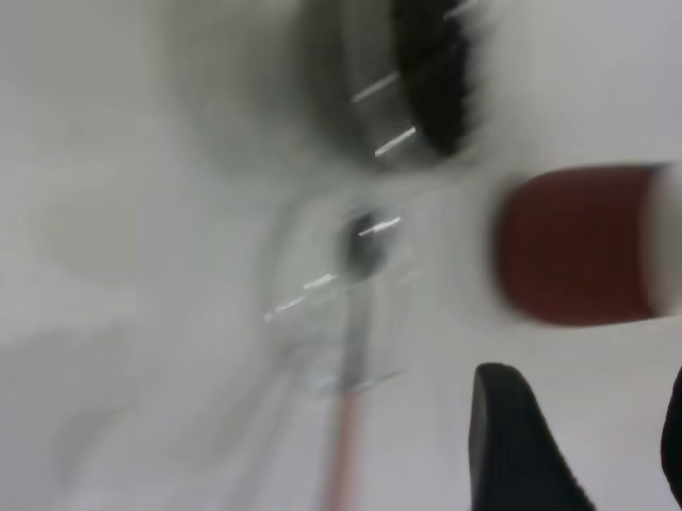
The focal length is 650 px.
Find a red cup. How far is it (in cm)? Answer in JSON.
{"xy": [573, 236], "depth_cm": 34.7}
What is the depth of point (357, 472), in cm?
29.6
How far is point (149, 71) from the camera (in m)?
0.223
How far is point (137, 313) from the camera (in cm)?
22.0
